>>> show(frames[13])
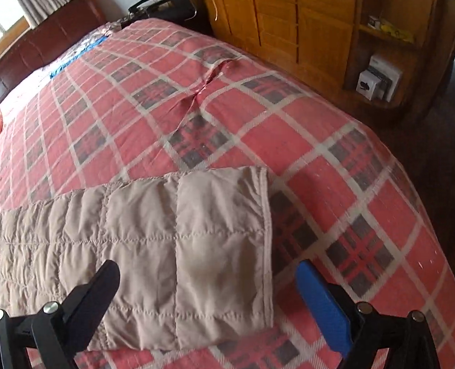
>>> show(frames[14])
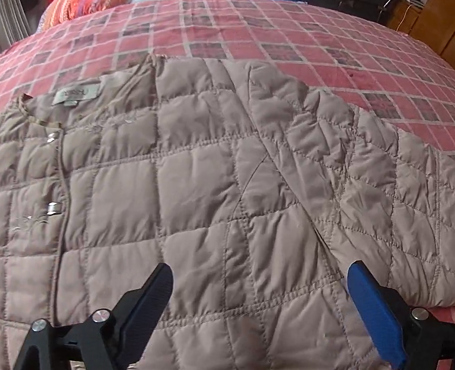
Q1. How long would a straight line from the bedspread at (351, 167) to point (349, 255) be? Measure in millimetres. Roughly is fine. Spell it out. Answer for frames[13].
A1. Seventy millimetres

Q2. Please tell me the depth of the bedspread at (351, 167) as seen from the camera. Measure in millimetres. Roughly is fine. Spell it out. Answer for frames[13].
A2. One hundred sixty millimetres

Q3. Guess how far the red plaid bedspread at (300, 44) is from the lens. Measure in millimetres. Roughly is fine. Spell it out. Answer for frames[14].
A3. Two hundred eighty-one millimetres

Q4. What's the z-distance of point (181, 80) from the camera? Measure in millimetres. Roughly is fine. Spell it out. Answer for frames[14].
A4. Two hundred five millimetres

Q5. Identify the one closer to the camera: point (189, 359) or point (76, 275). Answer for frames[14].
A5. Point (189, 359)

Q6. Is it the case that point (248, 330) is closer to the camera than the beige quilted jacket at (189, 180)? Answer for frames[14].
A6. Yes

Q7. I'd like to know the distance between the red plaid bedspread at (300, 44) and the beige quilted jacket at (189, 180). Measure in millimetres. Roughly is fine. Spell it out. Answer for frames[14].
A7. Two hundred forty-nine millimetres

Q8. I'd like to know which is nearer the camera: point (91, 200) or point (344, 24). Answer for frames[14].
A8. Point (91, 200)

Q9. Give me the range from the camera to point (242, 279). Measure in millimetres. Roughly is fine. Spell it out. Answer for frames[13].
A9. One hundred fourteen millimetres

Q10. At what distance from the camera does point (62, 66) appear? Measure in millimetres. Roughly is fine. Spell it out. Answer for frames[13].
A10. Nine hundred ninety-three millimetres

